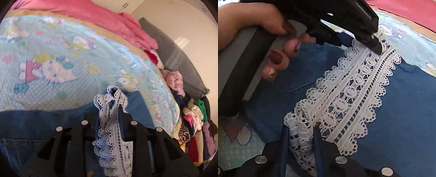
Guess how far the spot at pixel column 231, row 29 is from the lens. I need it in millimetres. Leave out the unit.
84

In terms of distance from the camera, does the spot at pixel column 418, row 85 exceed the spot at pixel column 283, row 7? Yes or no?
Yes.

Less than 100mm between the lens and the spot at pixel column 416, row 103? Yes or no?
No.

